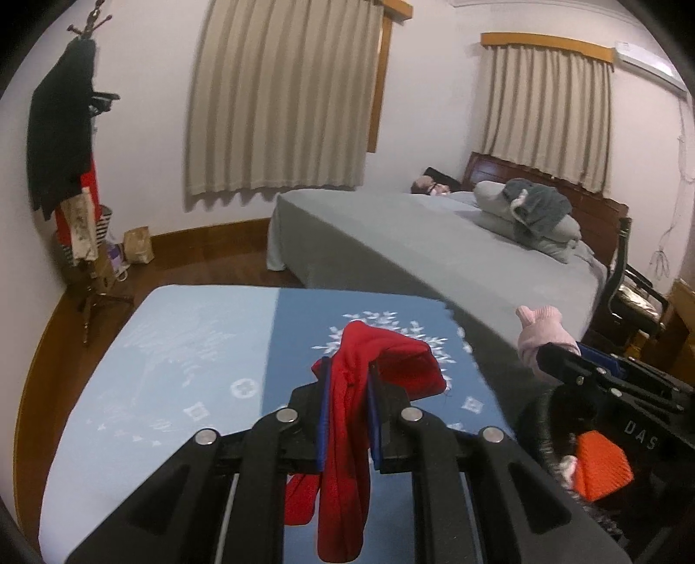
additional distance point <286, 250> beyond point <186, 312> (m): 1.20
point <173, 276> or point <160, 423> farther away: point <173, 276>
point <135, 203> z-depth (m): 1.39
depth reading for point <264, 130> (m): 1.65
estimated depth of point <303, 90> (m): 1.60
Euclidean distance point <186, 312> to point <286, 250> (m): 1.24
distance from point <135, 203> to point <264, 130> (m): 1.11
